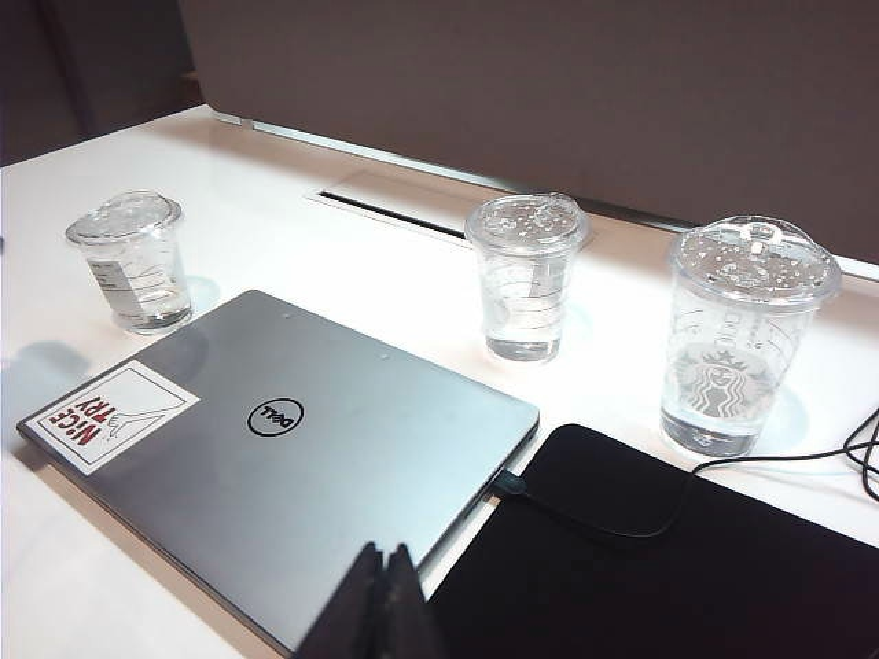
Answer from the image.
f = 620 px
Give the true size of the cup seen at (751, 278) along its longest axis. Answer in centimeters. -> around 16.4 centimeters
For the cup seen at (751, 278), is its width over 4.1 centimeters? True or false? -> true
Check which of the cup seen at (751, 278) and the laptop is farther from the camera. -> the laptop
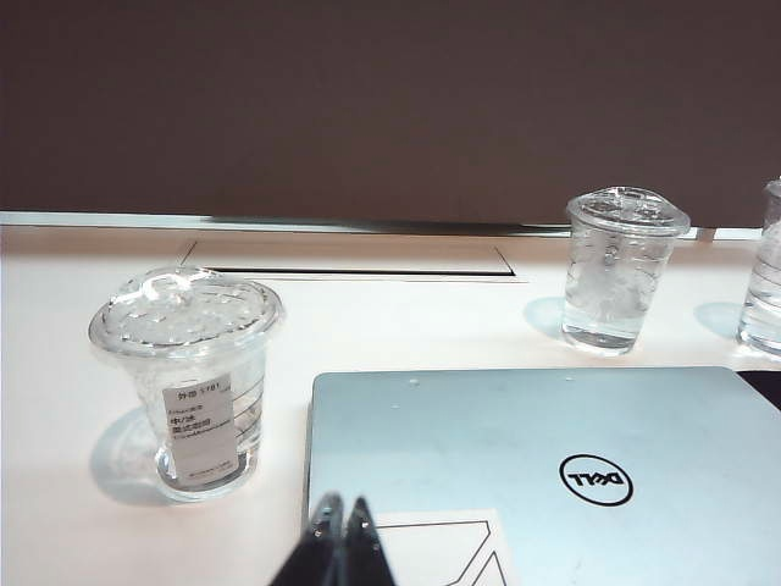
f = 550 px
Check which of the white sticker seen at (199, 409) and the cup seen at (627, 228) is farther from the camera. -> the cup
